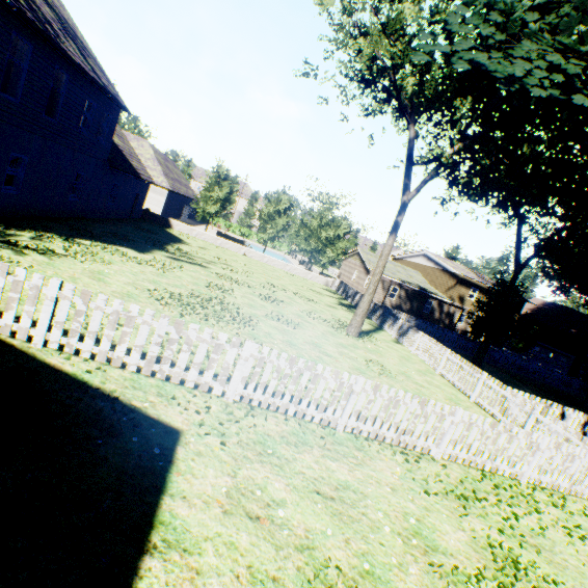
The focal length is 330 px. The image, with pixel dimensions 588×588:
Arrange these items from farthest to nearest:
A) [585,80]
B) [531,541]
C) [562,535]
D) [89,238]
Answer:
[89,238] > [585,80] > [562,535] > [531,541]

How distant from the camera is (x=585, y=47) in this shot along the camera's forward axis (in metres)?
10.0

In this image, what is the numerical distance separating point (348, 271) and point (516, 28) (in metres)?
40.0

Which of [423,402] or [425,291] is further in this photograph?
[425,291]

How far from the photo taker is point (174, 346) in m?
6.26

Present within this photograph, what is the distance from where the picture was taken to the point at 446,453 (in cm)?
765

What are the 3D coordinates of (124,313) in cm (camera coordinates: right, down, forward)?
(-307, 35, 603)

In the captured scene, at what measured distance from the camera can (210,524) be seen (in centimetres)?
395

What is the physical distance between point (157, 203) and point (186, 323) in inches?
1232

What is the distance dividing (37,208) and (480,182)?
20187 mm

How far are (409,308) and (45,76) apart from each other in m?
38.6

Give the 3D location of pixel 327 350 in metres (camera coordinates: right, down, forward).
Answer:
(1.29, 2.15, 12.68)

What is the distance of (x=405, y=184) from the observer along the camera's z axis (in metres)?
16.2

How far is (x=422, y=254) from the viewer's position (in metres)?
51.5

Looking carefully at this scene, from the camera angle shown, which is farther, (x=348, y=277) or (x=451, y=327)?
(x=348, y=277)

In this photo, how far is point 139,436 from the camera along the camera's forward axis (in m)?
4.84

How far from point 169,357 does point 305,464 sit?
312 centimetres

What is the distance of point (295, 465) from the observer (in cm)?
554

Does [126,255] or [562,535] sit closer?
[562,535]

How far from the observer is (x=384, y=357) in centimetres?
1502

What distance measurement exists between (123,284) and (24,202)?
768 centimetres

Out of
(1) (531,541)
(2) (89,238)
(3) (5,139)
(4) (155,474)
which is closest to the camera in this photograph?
(4) (155,474)

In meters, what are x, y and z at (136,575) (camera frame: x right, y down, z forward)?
(-1.48, 2.64, 3.17)
